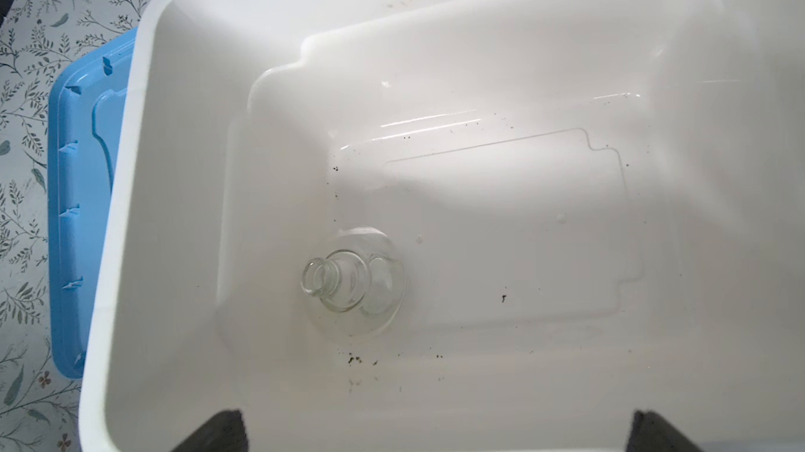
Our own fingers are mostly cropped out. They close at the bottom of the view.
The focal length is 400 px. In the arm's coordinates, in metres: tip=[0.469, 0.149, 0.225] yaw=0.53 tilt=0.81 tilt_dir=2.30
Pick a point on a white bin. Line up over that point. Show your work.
White bin: pixel (565, 17)
Where the gripper would land: (493, 376)
Error right in the image ≈ 0.062 m
Error up in the image ≈ 0.203 m
Image right, in the arm's axes = (cos(yaw), sin(yaw)) = (cos(0.53), sin(0.53)) = (0.863, 0.506)
Image up, in the arm's axes = (-sin(yaw), cos(yaw)) = (-0.506, 0.863)
Move = error right × image right + error up × image up = 0.062 × (0.863, 0.506) + 0.203 × (-0.506, 0.863) = (-0.049, 0.207) m
New position = tip + move = (0.469, 0.149) + (-0.049, 0.207) = (0.420, 0.356) m
Distance to move = √((-0.049)² + 0.207²) = 0.213 m
Lined up already (within 0.02 m)? 0.213 ≥ 0.02, so no
